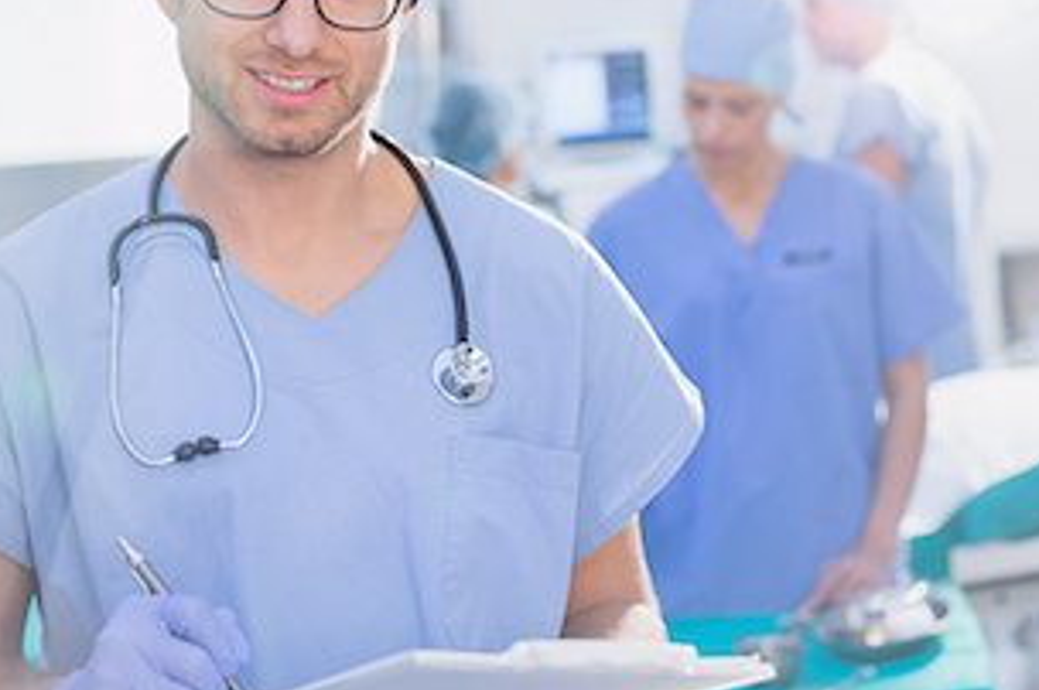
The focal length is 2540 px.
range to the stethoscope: 1.74 meters
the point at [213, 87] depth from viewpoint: 1.65 meters
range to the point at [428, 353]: 1.75 meters
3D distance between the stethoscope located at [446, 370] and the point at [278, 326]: 0.12 meters
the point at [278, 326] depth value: 1.74 meters
